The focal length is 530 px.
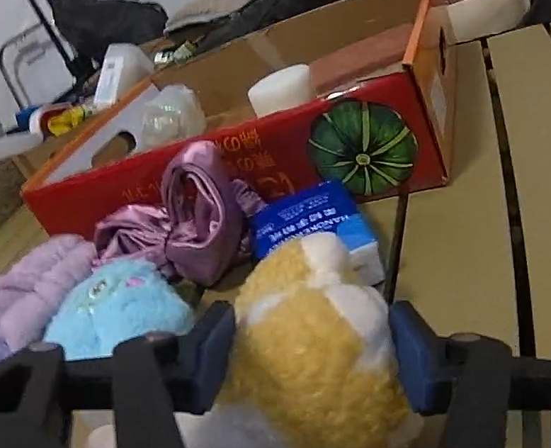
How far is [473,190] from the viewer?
252mm

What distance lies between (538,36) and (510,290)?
0.273m

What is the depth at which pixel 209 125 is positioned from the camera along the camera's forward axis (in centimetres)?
53.1

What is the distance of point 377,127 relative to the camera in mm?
251

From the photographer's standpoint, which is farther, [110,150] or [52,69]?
[52,69]

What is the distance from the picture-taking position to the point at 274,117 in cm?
26.7

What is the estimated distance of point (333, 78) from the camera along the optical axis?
1.270 ft

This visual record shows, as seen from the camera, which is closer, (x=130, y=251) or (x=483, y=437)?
(x=483, y=437)

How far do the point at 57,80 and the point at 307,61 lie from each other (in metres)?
1.022

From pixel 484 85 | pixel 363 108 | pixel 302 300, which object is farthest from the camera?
pixel 484 85

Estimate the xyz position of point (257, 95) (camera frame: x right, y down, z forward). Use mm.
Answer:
(-16, -109, 441)

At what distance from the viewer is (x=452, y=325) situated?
0.192m

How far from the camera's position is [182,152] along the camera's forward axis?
0.271m

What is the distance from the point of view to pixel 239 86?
516 mm

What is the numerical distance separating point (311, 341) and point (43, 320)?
0.214 m

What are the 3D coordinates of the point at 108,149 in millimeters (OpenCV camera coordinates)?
(-158, -69, 478)

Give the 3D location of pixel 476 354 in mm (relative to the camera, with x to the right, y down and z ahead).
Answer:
(37, 25, 90)

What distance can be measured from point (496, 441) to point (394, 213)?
21.0 cm

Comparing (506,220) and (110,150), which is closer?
(506,220)

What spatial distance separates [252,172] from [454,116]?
133 millimetres

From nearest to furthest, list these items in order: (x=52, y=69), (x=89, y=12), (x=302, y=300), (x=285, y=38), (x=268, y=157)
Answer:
(x=302, y=300)
(x=268, y=157)
(x=285, y=38)
(x=89, y=12)
(x=52, y=69)

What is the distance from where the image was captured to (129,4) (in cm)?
91.5

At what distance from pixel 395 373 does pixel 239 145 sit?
0.185 metres
